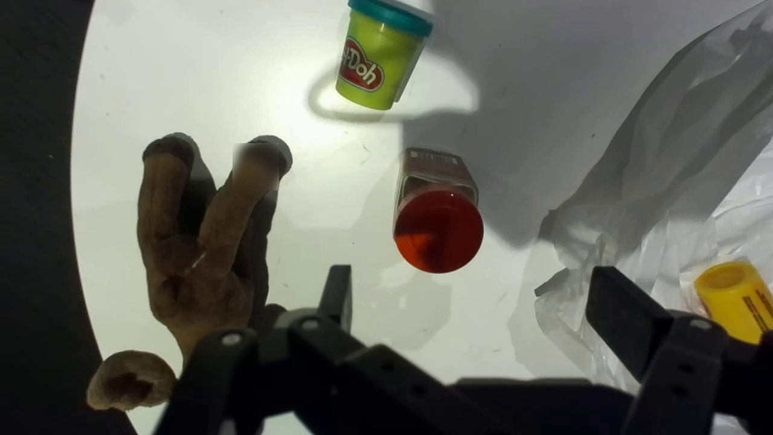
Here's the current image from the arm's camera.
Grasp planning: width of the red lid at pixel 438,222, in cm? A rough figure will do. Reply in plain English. The red lid at pixel 438,222 is approximately 4 cm in width.
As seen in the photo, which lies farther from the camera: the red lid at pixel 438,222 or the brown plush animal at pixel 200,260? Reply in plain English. Between the red lid at pixel 438,222 and the brown plush animal at pixel 200,260, the object deeper in the scene is the brown plush animal.
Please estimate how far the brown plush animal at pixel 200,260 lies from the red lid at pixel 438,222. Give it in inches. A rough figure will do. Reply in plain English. A string stretched from the brown plush animal at pixel 200,260 to the red lid at pixel 438,222 would measure 6 in.
